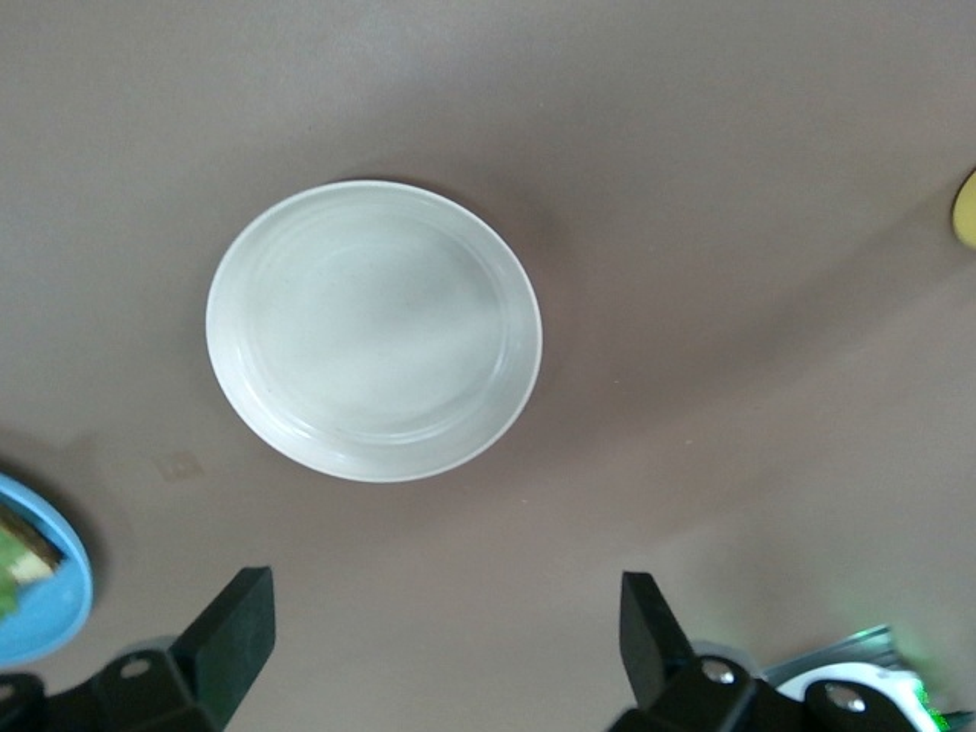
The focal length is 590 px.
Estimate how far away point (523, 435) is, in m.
0.426
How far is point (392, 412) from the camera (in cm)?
39.8
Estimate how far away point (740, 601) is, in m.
0.534
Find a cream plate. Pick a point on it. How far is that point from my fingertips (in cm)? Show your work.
Where the fingertips would meet: at (452, 583), depth: about 16.4 cm
Cream plate: at (375, 328), depth: about 36.9 cm
Ahead = object depth - fingertip depth = 36.9 - 16.4 = 20.5 cm
Right of the fingertips: about -6.2 cm
Down from the fingertips: about -8.5 cm
Distance = sqrt(ahead^2 + right^2 + down^2) = sqrt(20.5^2 + (-6.2)^2 + (-8.5)^2) = 23.0 cm
